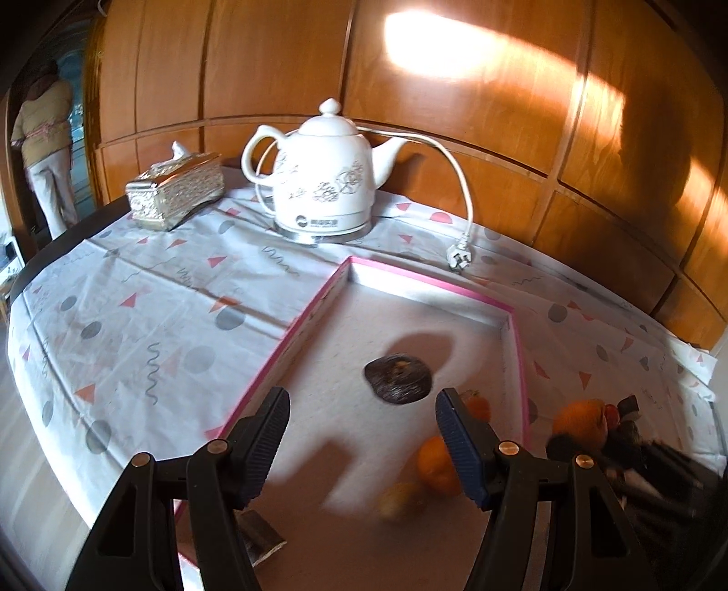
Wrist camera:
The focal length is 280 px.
Query: How wide do my fingers need to spread to hold the dark round fruit at <400, 378>? No need to be exact.
Result: 44 mm
Query: Is the dark round fruit at <400, 378> nearer to the camera than the silver tissue box at <163, 196>, or the other way round?
Result: the dark round fruit
Query: Tell me how far into the scene the white electric kettle at <324, 179> sits, measured from the camera. No need to be exact.
Result: 314 mm
